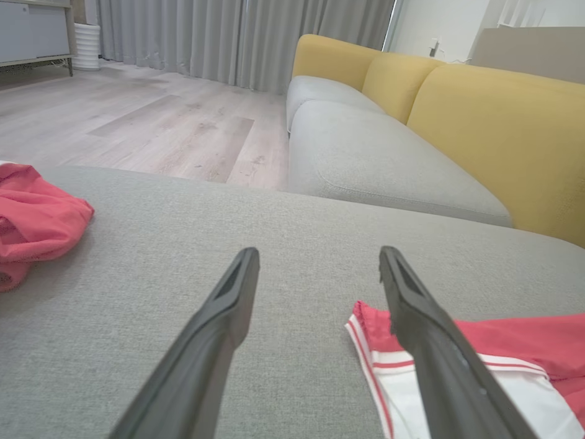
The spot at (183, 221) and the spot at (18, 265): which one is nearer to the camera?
spot at (18, 265)
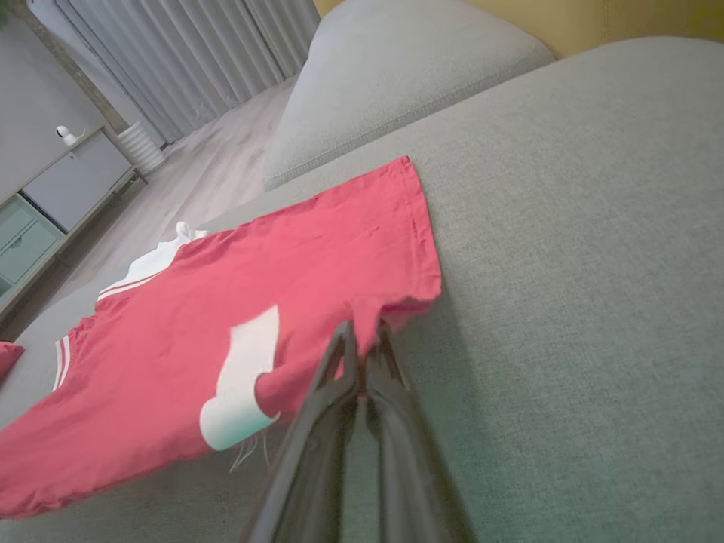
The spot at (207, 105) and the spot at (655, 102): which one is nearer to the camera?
spot at (655, 102)
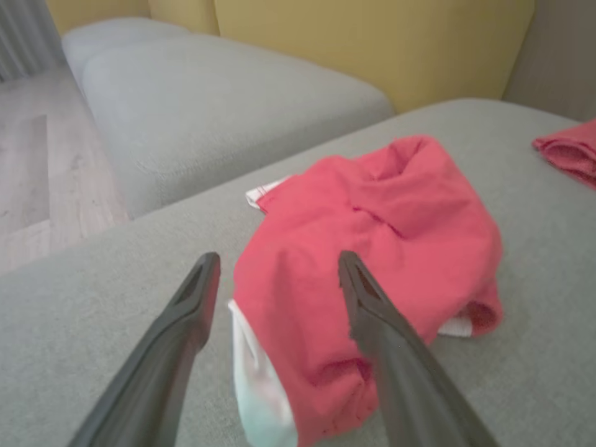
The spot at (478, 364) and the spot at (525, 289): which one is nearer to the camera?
spot at (478, 364)
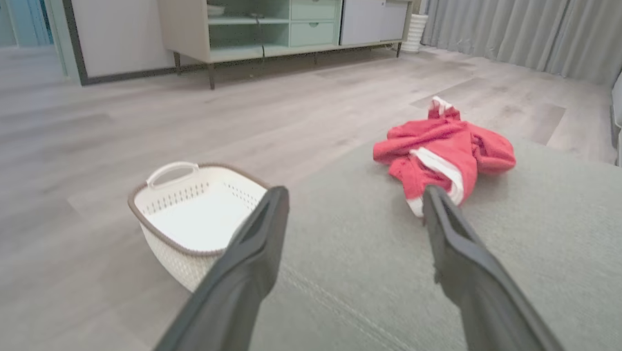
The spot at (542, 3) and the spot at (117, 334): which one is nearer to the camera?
spot at (117, 334)
